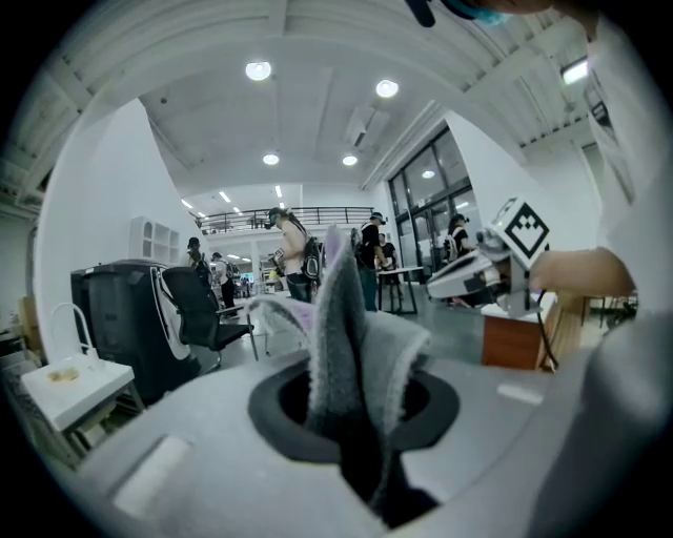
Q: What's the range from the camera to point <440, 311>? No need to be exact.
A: approximately 243 cm
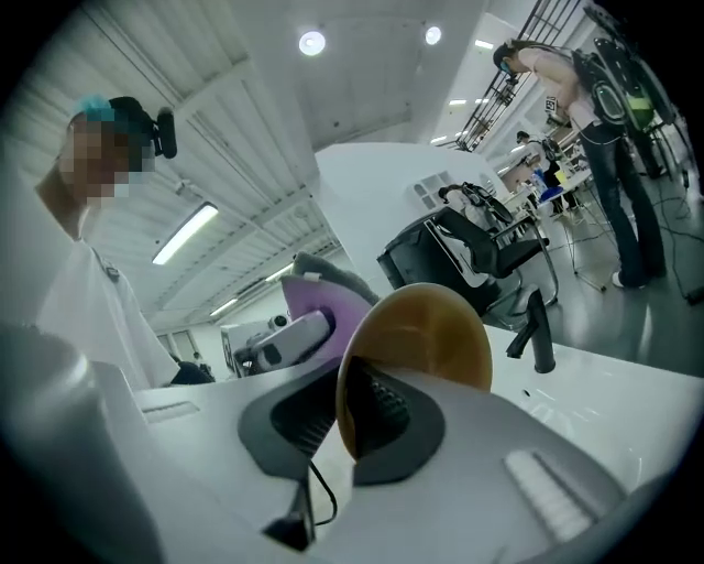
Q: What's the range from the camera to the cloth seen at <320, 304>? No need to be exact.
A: approximately 14 cm
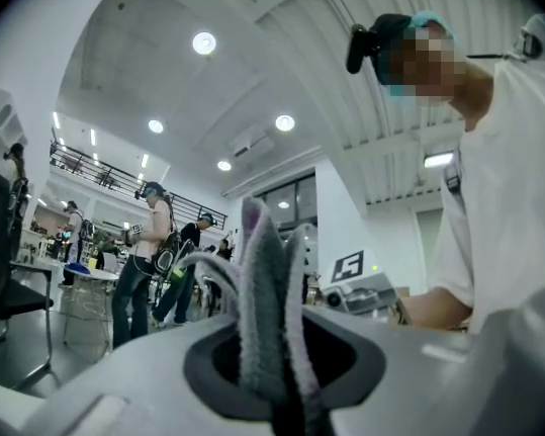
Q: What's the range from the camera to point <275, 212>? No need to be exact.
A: approximately 599 cm
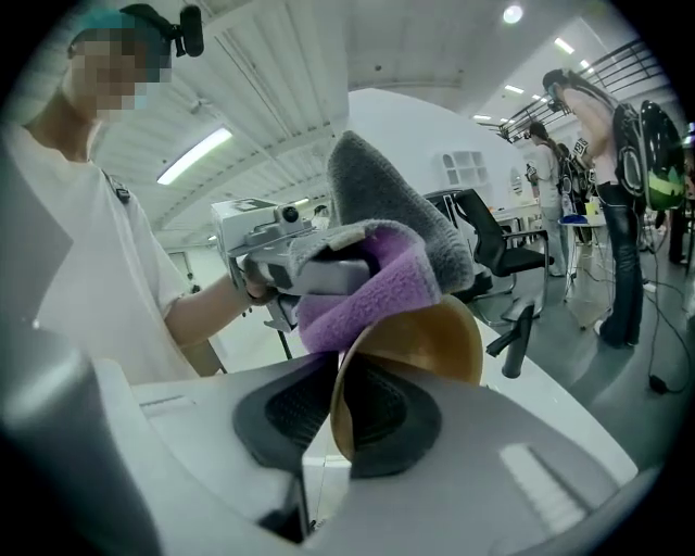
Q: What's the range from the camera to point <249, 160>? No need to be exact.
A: approximately 215 cm
